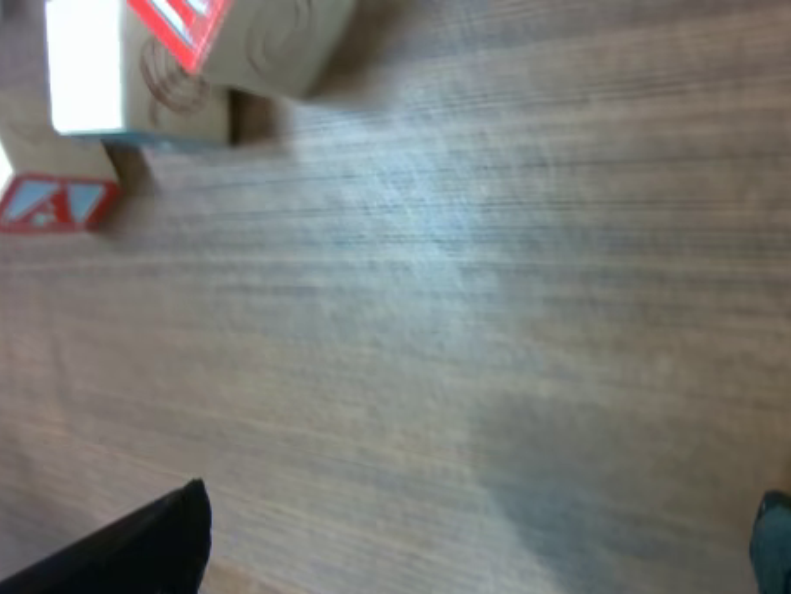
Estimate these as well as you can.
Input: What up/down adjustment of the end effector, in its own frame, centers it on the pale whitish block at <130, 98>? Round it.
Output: Up by 6 centimeters
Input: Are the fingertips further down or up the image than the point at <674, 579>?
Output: Up
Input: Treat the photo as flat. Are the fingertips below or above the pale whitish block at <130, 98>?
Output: Below
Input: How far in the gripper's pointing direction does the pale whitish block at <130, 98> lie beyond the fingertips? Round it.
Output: 6 centimeters
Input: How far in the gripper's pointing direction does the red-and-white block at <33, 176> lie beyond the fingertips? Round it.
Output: 9 centimeters
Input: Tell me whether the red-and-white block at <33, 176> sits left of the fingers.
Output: Yes
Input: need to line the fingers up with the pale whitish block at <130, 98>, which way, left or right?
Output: Left
